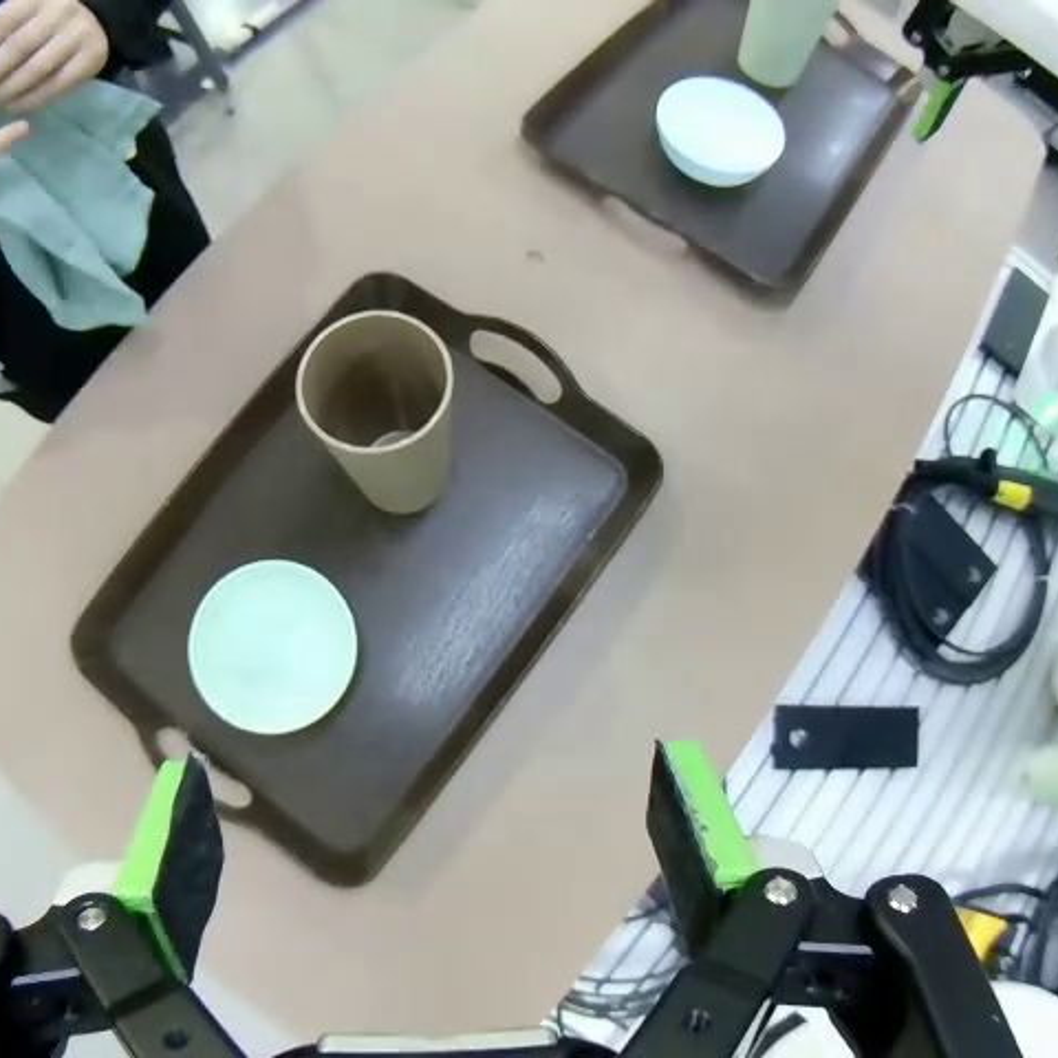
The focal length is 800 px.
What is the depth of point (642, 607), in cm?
57.5
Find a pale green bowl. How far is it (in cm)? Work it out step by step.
Pixel: (272, 646)
Endpoints: (273, 560), (273, 735)
Size in pixels = 735 - 560 = 175 px
Actual size: about 11.6 cm
Distance from the camera = focal length * actual size / size in pixels = 800 * 11.6 / 175 = 53.0 cm
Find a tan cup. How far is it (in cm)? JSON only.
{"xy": [384, 419], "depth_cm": 57.6}
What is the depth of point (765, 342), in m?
0.627
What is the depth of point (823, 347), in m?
0.627
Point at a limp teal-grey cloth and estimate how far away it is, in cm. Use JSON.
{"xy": [56, 177], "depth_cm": 48.3}
